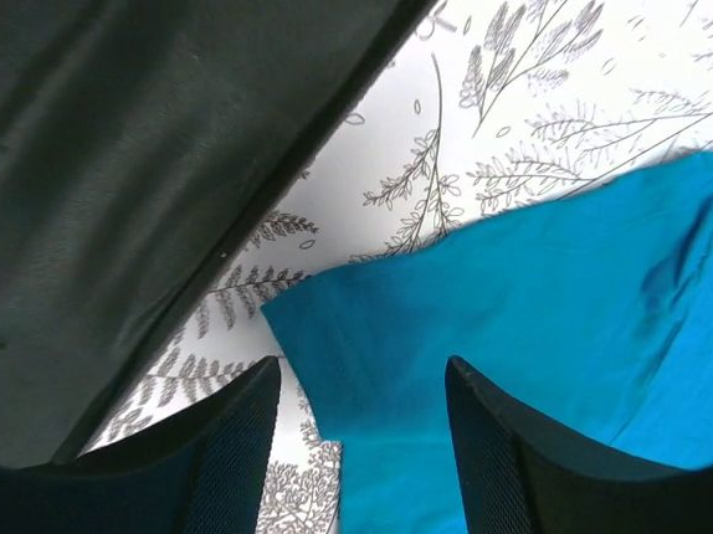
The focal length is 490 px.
> Before grasping the teal-blue t-shirt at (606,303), should you move the gripper right?
Yes.
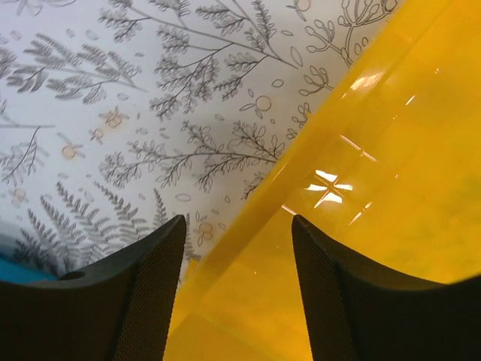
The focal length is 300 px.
> Before grasping the blue cloth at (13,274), should you move the gripper right?
No.
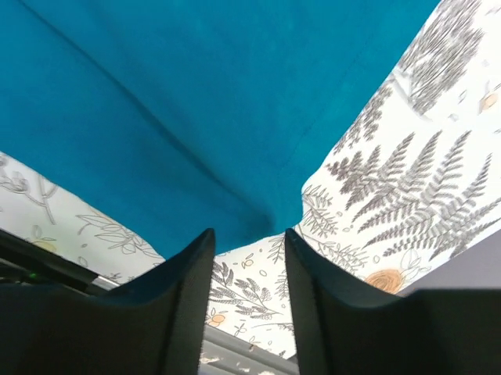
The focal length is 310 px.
> Before grasping the blue cloth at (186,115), should you move the gripper right?
No.
